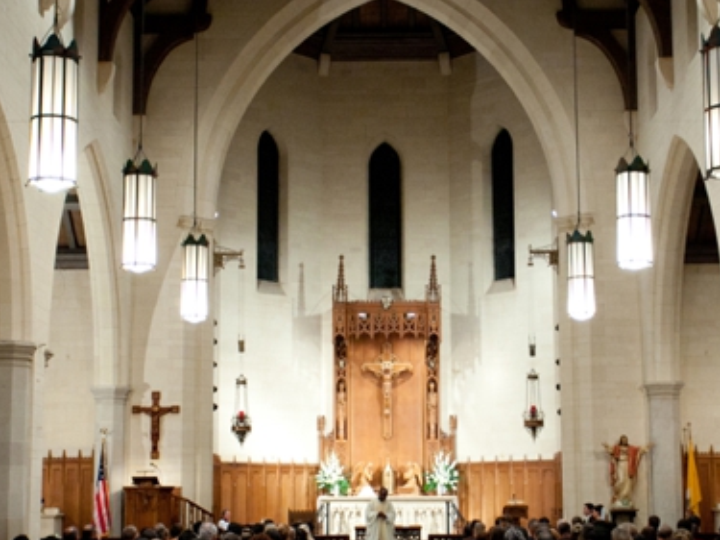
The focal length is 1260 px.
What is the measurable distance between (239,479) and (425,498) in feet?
12.7

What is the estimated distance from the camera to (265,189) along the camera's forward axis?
28361mm

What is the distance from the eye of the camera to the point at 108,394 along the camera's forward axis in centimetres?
2191

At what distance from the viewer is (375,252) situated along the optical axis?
95.3ft

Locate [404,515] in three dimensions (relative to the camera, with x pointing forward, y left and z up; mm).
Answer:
(24479, -862, -4802)

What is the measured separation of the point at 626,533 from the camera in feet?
35.4

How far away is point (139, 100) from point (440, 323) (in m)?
8.54

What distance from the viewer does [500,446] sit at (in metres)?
26.6

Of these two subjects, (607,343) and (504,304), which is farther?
(504,304)

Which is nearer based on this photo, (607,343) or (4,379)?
(4,379)

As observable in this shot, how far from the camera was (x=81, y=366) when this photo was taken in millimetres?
25471

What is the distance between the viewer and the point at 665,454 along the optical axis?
21410 mm

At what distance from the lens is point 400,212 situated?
29.2 m

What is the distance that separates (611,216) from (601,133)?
5.04 feet

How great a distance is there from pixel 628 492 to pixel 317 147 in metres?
11.7

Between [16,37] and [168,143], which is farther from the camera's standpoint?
[168,143]

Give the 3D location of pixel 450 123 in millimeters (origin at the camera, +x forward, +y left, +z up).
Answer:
(29188, -2081, 3356)

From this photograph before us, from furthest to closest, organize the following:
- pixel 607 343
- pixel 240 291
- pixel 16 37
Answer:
pixel 240 291, pixel 607 343, pixel 16 37

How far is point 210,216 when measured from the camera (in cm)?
2279

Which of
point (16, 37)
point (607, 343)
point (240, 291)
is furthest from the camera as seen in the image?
point (240, 291)

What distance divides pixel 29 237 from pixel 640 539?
9317mm

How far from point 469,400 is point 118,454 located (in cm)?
863

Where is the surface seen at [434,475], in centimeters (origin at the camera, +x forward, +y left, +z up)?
(2580, -154, -423)
